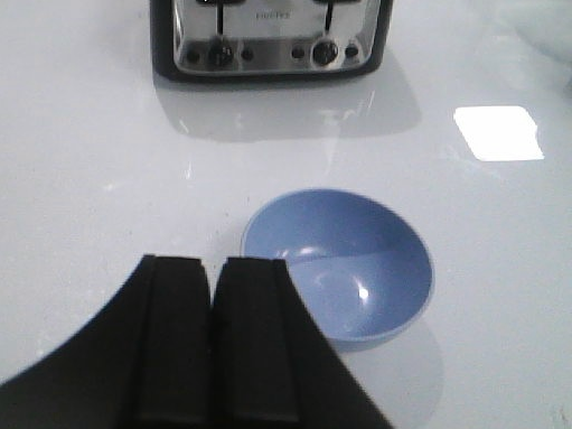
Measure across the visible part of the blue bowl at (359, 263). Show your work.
True size ~ 13.1 cm
Edges: (281, 196), (410, 323)
Size in pixels = sqrt((410 - 281)**2 + (323 - 196)**2) = 181 px
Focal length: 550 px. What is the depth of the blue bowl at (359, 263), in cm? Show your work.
Depth = focal length * true size / size in pixels = 550 * 13.1 / 181 = 39.8 cm
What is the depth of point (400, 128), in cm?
58.0
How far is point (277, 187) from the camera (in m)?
0.516
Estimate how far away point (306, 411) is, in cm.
7.1
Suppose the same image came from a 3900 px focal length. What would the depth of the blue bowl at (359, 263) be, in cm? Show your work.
Depth = focal length * true size / size in pixels = 3900 * 13.1 / 181 = 282.3 cm
